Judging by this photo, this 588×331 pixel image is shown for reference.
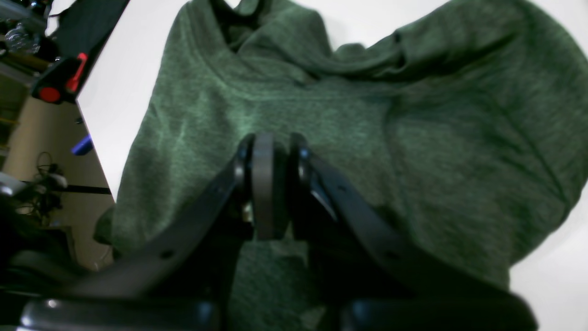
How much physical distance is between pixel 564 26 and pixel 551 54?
0.01m

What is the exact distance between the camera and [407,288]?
4.8 cm

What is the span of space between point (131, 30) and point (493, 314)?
40.4 centimetres

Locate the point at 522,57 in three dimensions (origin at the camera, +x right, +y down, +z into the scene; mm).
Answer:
(108, -51, 116)

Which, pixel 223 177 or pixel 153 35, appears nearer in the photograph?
pixel 223 177

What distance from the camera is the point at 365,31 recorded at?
0.532 ft

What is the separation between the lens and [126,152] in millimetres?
269

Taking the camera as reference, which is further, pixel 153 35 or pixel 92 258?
pixel 92 258

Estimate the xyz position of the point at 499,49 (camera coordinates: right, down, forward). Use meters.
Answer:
(0.100, -0.056, 0.120)

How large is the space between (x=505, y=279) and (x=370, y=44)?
0.14m

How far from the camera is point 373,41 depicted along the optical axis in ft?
0.52

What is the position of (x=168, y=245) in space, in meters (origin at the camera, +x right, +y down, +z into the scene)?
(-0.030, 0.019, 0.060)

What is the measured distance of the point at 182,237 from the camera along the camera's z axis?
6.3cm

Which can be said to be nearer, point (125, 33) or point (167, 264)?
point (167, 264)

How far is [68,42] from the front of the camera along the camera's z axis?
390 mm

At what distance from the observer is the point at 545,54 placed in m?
0.12

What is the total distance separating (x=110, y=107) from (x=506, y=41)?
1.215 feet

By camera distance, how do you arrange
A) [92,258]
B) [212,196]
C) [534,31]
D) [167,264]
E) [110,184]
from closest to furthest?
[167,264] < [212,196] < [534,31] < [110,184] < [92,258]

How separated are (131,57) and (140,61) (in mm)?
24

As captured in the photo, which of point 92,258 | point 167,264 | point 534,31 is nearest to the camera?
point 167,264

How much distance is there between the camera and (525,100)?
0.11m

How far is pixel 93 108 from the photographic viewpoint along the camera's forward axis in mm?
322
